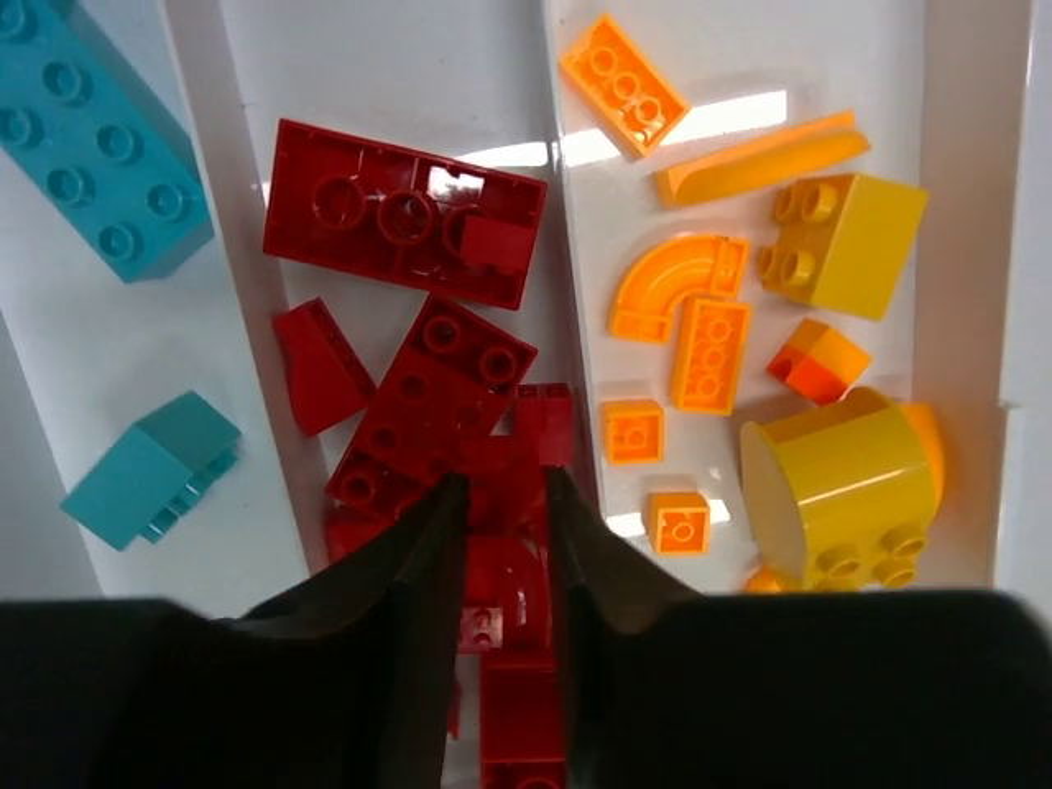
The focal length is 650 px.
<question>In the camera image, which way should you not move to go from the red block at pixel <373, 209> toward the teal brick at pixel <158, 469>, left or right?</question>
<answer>right</answer>
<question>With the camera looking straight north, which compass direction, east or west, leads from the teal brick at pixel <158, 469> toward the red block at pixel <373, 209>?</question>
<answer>east</answer>
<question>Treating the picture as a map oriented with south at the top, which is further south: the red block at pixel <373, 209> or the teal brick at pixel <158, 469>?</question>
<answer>the red block</answer>
